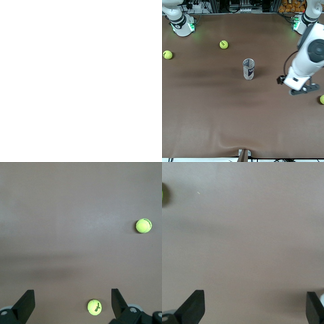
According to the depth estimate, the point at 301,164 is 39.8 centimeters from the camera.
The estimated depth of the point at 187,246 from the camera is 51.6 centimeters.
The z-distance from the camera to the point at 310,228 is 43.3 centimeters.
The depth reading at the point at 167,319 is 11.3 centimeters.
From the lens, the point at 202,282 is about 53.8 centimeters away.
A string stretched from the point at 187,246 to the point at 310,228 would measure 34.4 centimeters.
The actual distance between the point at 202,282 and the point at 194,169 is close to 31.6 centimeters.
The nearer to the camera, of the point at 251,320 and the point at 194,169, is the point at 194,169.
